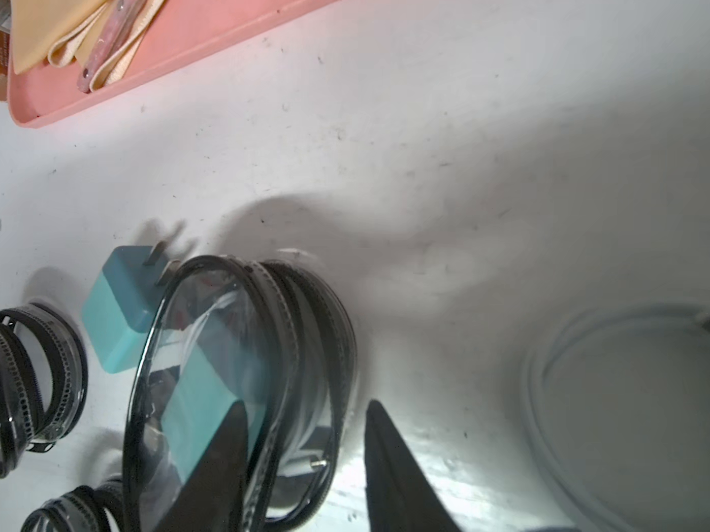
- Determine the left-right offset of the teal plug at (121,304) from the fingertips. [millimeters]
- Close to 87 millimeters to the left.
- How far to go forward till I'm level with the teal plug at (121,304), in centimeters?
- 6.3 centimeters.
